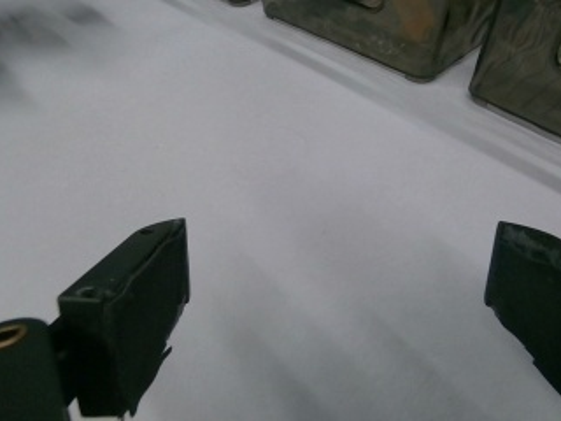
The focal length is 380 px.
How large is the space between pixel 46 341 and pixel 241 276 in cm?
8.9

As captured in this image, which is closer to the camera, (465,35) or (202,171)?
(202,171)

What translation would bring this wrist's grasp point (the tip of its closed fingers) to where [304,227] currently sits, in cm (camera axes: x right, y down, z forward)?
(-0.5, 0.0, 4.6)

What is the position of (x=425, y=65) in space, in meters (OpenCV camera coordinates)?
(0.080, -0.080, 0.207)

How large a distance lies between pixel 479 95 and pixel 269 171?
0.387ft

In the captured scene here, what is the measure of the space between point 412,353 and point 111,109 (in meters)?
0.21

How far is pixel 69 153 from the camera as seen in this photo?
8.14 inches

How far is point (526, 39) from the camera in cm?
16.1

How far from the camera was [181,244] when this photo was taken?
0.09m

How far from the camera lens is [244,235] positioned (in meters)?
0.16

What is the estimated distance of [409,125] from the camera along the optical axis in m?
0.19

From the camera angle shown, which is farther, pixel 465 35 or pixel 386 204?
pixel 465 35

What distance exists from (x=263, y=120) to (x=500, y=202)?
0.402ft

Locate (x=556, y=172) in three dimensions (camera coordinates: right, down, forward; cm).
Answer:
(12.3, -1.7, 16.3)

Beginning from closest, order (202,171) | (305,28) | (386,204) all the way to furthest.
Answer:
(386,204) → (202,171) → (305,28)

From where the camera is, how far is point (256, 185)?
176 millimetres

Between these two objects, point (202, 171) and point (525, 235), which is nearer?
point (525, 235)

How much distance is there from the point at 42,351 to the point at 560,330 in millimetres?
89

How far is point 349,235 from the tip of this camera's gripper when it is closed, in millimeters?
43

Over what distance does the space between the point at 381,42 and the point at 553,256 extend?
0.18m

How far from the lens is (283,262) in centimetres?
14.8

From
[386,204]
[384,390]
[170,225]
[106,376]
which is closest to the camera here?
[106,376]

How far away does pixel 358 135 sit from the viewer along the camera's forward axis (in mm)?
191

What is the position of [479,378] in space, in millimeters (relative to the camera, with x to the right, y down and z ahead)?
(61, 52, 114)

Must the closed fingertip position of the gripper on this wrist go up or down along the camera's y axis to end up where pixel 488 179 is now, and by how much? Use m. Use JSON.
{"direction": "up", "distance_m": 0.020}

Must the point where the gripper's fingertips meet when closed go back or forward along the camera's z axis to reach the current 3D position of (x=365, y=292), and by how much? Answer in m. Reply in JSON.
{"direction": "forward", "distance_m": 0.025}

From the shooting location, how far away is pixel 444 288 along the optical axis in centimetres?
13.4
